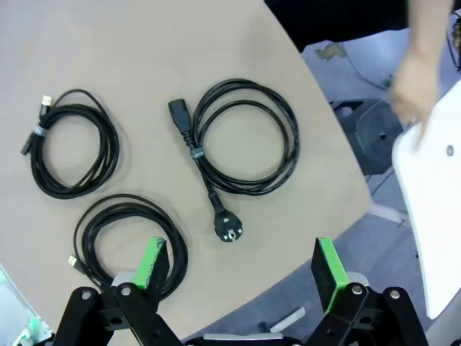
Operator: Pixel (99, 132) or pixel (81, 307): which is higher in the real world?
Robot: pixel (81, 307)
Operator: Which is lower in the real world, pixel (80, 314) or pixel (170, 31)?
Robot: pixel (170, 31)
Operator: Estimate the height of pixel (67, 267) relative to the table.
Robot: 0.0 cm
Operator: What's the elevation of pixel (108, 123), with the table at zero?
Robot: 1.6 cm
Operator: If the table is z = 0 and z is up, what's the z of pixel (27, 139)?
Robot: 1.6 cm
